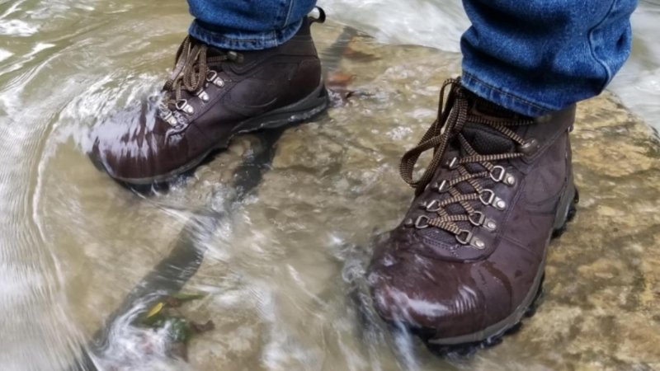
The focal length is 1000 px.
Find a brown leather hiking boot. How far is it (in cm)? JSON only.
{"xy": [474, 223], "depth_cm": 95.9}
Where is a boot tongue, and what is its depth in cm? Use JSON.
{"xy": [486, 132], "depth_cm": 97.6}
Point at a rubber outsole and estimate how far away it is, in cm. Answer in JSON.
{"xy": [507, 331], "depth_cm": 95.5}
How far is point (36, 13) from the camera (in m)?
1.571
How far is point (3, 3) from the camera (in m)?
1.597
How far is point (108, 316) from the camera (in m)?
0.951
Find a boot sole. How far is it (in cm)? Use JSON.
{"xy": [250, 126], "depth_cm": 120.6}
